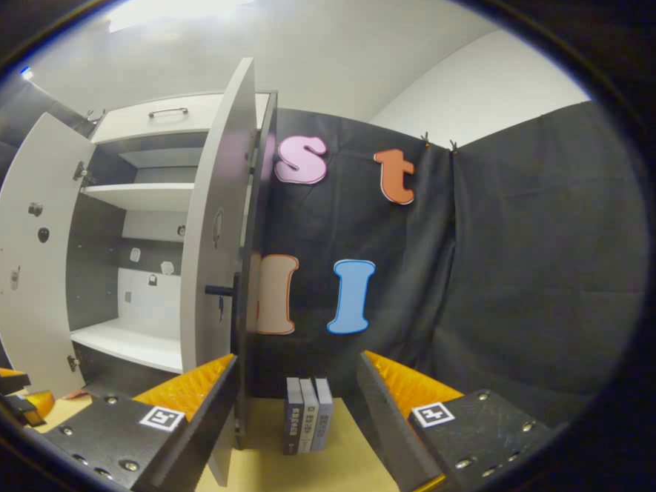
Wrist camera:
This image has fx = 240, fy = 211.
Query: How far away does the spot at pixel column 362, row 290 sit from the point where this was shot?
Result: Approx. 34 in
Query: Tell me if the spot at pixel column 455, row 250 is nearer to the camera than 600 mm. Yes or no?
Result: No
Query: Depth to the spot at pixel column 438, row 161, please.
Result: Approx. 38 in
